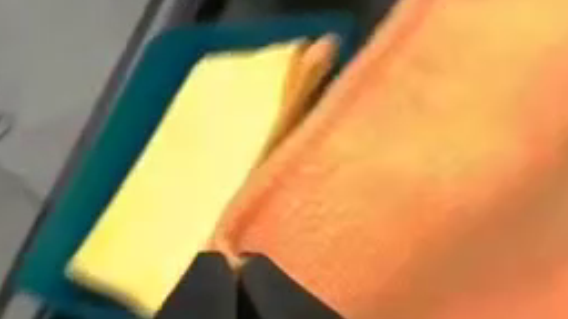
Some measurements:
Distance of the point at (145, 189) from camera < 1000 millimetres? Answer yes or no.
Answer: Yes
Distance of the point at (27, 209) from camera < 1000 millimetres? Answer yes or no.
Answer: No
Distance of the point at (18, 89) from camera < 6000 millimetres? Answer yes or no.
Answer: Yes
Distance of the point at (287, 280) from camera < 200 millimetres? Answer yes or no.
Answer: Yes
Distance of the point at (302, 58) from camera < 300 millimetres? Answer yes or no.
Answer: No
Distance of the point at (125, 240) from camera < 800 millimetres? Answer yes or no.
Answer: Yes
